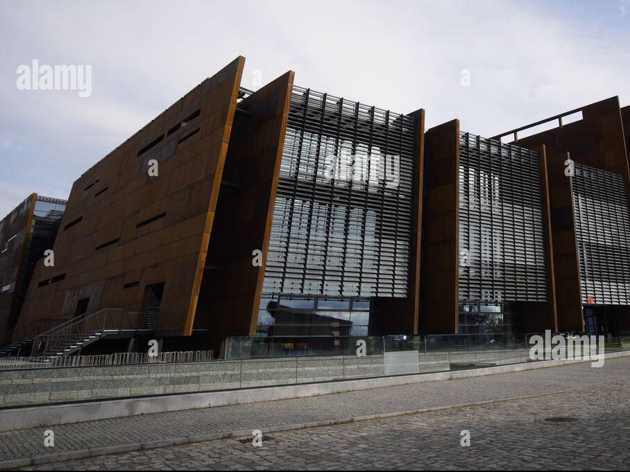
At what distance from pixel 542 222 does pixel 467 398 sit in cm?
2548

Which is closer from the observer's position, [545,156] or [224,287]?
[224,287]

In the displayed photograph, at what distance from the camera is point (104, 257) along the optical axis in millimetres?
34718

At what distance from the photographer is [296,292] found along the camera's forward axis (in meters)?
25.5

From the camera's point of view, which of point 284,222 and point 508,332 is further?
point 508,332

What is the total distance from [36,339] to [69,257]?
1546cm

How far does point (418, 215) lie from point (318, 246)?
6.71m

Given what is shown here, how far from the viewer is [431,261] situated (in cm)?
3061

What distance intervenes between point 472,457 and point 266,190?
62.8 ft

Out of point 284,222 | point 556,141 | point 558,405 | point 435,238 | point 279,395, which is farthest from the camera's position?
point 556,141

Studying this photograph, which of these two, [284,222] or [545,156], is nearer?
[284,222]

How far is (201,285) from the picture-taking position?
27778mm

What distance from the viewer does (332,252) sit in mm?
26118

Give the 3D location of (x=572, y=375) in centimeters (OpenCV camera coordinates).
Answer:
(992, 537, 1812)

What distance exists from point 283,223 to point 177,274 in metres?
5.75

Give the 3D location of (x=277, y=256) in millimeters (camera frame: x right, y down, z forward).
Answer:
(-1860, 1007, 24824)

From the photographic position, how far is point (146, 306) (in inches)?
1067

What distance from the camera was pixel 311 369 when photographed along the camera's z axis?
56.2 ft

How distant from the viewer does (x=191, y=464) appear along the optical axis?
7104 millimetres

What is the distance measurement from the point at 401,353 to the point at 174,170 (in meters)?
17.5

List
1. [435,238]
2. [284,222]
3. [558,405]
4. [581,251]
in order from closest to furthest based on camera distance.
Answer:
[558,405]
[284,222]
[435,238]
[581,251]

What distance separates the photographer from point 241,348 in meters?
16.9

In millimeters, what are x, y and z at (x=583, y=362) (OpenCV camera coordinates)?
(14046, 6593, 24423)
